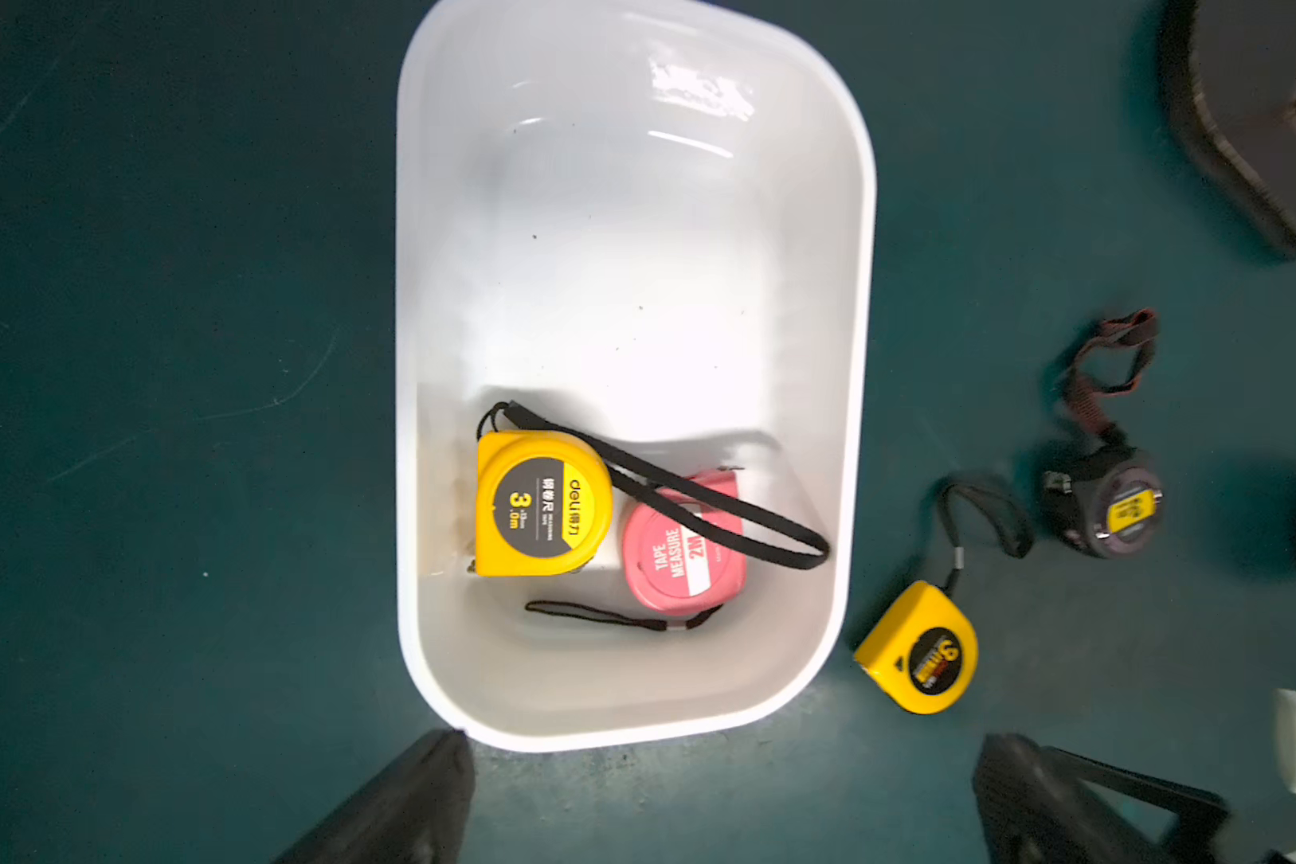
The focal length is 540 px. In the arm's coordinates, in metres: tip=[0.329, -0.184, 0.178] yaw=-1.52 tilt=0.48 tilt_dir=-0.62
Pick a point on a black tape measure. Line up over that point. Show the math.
Black tape measure: at (1103, 492)
Going straight down, the gripper lands at: (623, 555)
Gap right in the image ≈ 0.266 m
Gap up in the image ≈ 0.014 m
Image right, in the arm's axes = (cos(yaw), sin(yaw)) = (cos(-1.52), sin(-1.52)) = (0.051, -0.999)
Image up, in the arm's axes = (-sin(yaw), cos(yaw)) = (0.999, 0.051)
Move = gap right * image right + gap up * image up = 0.266 * (0.051, -0.999) + 0.014 * (0.999, 0.051) = (0.028, -0.265) m
Target = tip + move = (0.329, -0.184) + (0.028, -0.265) = (0.357, -0.449) m
Length of the move = sqrt(0.028^2 + (-0.265)^2) = 0.266 m
Lined up to begin with (within 0.02 m)? 0.266 >= 0.02, so no
